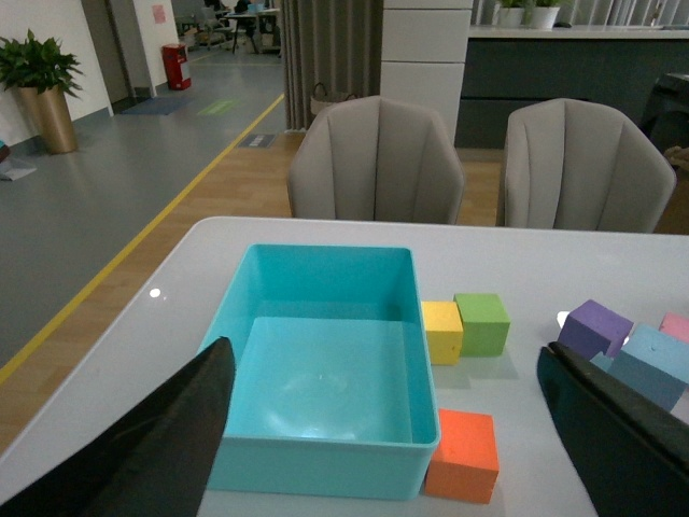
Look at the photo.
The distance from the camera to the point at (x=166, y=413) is 7.2 centimeters.
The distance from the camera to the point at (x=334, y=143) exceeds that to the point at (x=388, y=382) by 43.8 centimeters.
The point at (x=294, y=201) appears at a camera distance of 98.0 centimeters.
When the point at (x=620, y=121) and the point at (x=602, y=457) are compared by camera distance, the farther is the point at (x=620, y=121).
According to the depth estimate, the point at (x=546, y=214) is 100.8 centimeters from the camera.
